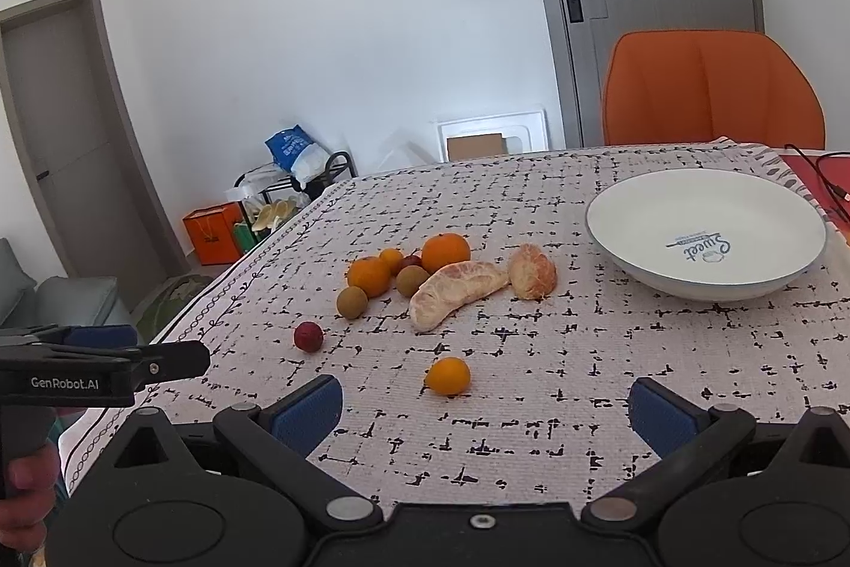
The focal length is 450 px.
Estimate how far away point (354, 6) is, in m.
1.665
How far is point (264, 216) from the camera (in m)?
2.122
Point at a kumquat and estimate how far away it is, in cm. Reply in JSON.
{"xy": [448, 375], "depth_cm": 26.9}
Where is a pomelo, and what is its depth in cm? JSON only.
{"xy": [455, 290], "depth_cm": 35.5}
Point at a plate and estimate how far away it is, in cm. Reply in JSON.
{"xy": [706, 234], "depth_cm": 36.8}
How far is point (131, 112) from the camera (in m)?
1.962
